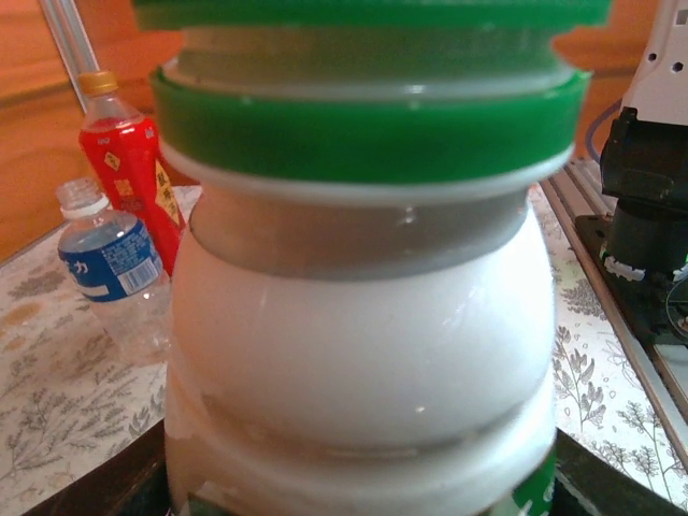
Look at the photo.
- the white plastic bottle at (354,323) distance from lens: 2.2 in.
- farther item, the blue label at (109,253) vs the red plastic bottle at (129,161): The red plastic bottle.
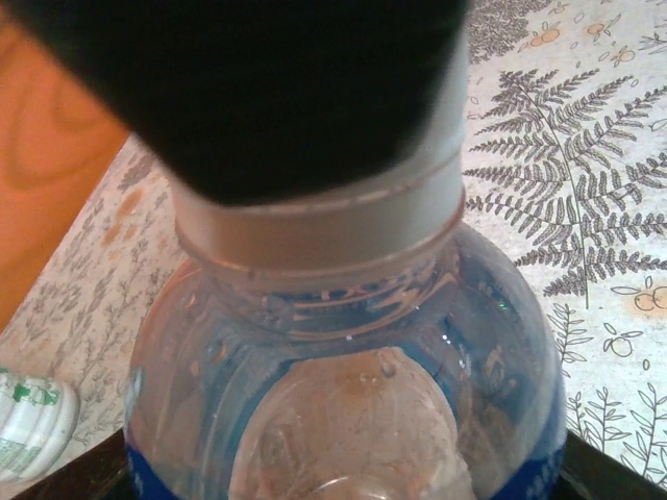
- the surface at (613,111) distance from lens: 7.7 in.
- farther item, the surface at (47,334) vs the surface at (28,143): The surface at (28,143).
